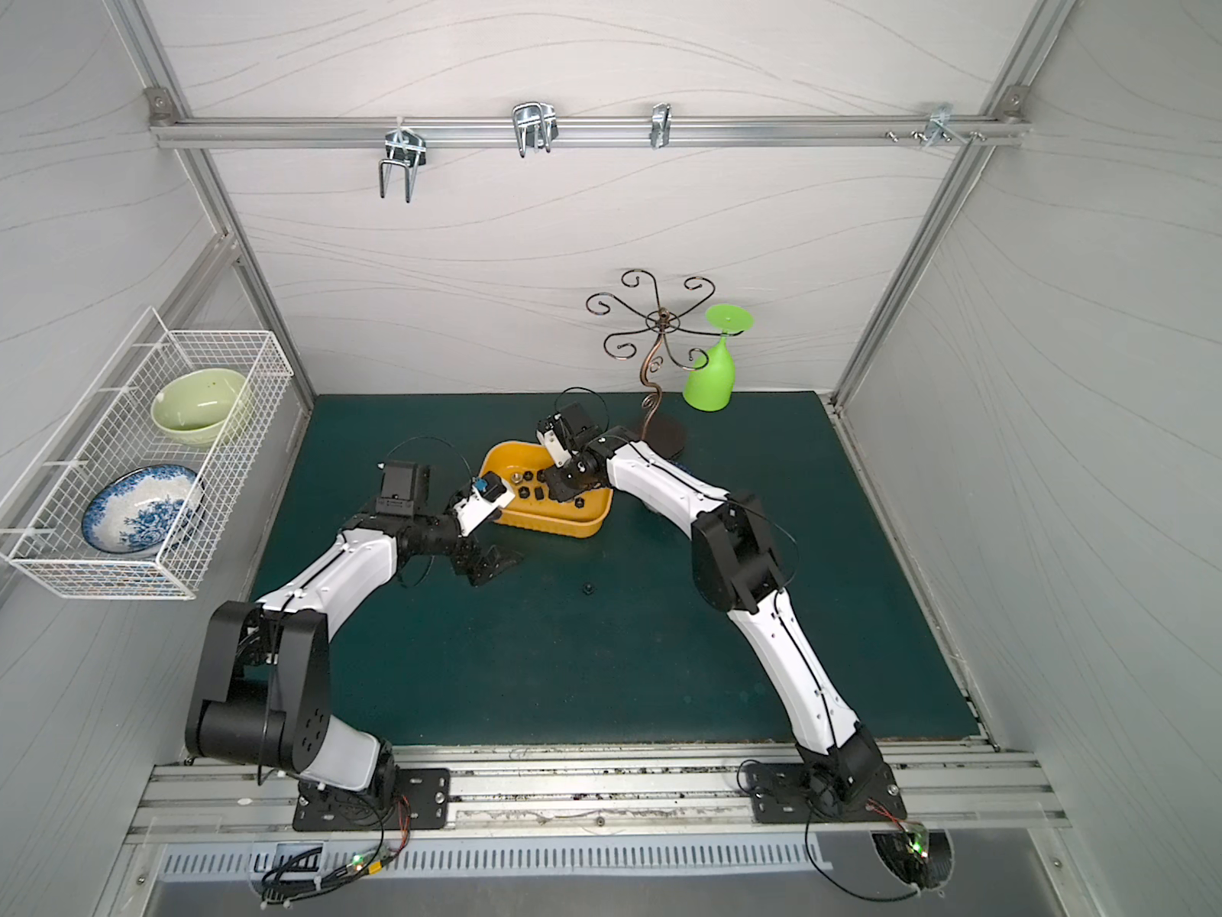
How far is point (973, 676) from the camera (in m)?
0.903
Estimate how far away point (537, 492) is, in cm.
106.4
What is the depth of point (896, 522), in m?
1.087
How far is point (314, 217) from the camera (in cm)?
93.7
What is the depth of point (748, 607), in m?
0.660
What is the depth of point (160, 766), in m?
0.793
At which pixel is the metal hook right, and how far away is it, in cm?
(942, 124), 78.0 cm
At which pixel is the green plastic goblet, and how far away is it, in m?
(711, 387), 0.956 m
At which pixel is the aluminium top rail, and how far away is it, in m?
(164, 130), 0.782 m
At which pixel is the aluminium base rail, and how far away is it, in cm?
(502, 793), 76.4 cm
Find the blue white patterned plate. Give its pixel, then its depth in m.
(147, 509), 0.655 m
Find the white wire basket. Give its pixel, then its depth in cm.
(132, 494), 64.9 cm
